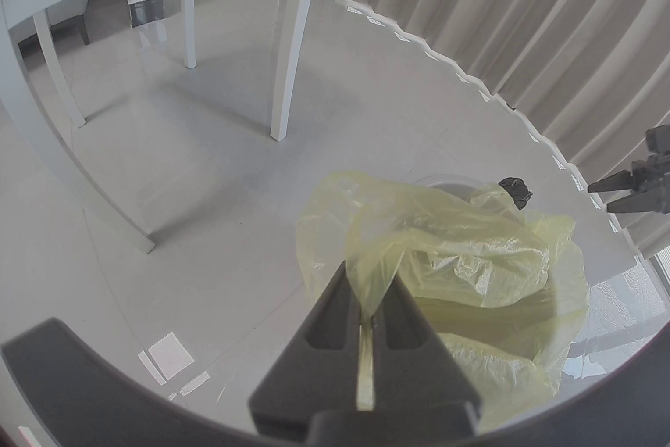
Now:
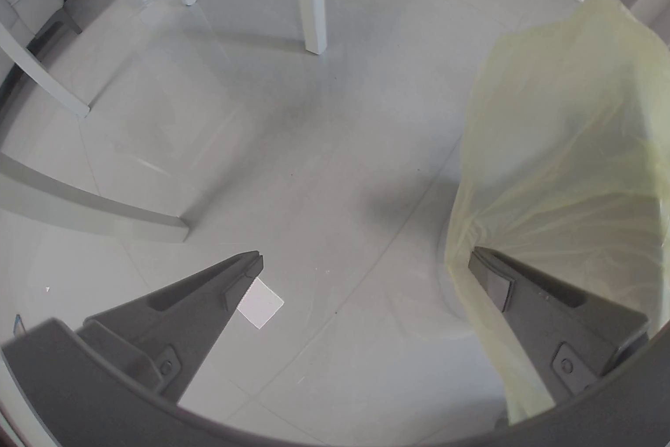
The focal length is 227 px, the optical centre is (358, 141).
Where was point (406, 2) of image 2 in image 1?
[353, 110]
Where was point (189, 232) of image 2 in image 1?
[154, 247]
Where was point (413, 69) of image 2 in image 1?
[344, 164]
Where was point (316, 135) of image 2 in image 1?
[264, 199]
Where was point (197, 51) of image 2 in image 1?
[188, 111]
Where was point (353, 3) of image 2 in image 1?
[313, 105]
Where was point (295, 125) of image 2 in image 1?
[250, 189]
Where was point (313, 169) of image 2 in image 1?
[256, 223]
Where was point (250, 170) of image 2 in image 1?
[211, 213]
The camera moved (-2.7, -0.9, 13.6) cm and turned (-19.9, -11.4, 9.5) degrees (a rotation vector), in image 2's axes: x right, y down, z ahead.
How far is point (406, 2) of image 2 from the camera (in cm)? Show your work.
Same point in image 1: (353, 110)
Lens distortion: too large to triangulate
Depth ≈ 44.1 cm
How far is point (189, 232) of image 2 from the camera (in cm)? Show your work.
Same point in image 1: (154, 247)
Lens distortion: too large to triangulate
Depth ≈ 23.2 cm
